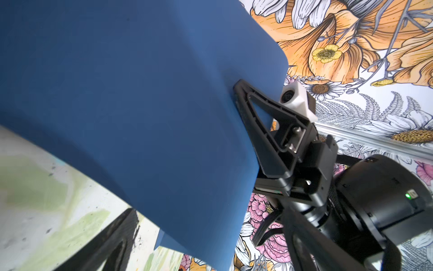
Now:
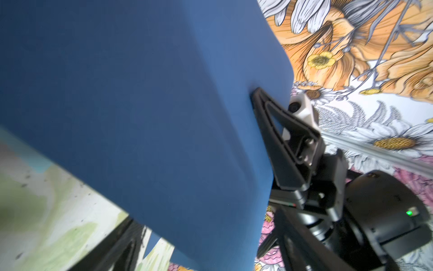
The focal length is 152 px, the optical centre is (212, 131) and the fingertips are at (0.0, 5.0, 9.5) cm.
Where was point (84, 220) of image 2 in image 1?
[98, 207]
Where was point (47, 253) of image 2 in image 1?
[70, 232]
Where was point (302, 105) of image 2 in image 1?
[295, 93]
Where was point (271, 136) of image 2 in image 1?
[254, 126]
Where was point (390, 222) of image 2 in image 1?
[388, 206]
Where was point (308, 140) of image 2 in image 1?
[295, 128]
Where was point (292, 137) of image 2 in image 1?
[281, 126]
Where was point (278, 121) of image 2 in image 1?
[265, 112]
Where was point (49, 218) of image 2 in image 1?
[70, 202]
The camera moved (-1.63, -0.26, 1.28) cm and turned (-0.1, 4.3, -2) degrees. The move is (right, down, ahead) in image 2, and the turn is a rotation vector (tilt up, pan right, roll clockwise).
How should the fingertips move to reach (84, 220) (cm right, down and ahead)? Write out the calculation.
Match in image 1: (98, 207)
Lens distortion: small
With the camera's turn undone = (98, 207) rotated by (0.1, -4.3, 2) degrees = (76, 207)
Parallax in y = 207 - 220 = -13 px
Pixels from centre = 207 - 131 = 76 px
Depth = (focal length · move down - pixels from centre · move ahead) / parallax = (152 · (-0.26) - 76 · 1.28) / (-13) = (-39.52 - 97.28) / (-13) = -136.8 / (-13) = 10.5 cm
Right of the camera ≈ -8.8 cm
Down from the camera ≈ 5.8 cm
From the fingertips = (right, down, depth) - fingertips = (-8.8, 5.8, 10.5) - (0.0, 5.0, 9.5) = (-8.8, 0.8, 1.0) cm
Between the fingers? no
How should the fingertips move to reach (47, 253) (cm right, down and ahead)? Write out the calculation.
Match in image 1: (70, 232)
Lens distortion: small
With the camera's turn undone = (70, 232) rotated by (0.1, -4.3, 2) degrees = (43, 234)
Parallax in y = 234 - 253 = -19 px
Pixels from centre = 234 - 131 = 103 px
Depth = (focal length · move down - pixels from centre · move ahead) / parallax = (152 · (-0.26) - 103 · 1.28) / (-19) = (-39.52 - 131.84) / (-19) = -171.36 / (-19) = 9.0 cm
Right of the camera ≈ -9.7 cm
Down from the camera ≈ 6.8 cm
From the fingertips = (right, down, depth) - fingertips = (-9.7, 6.8, 9.0) - (0.0, 5.0, 9.5) = (-9.7, 1.8, -0.5) cm
Between the fingers? no
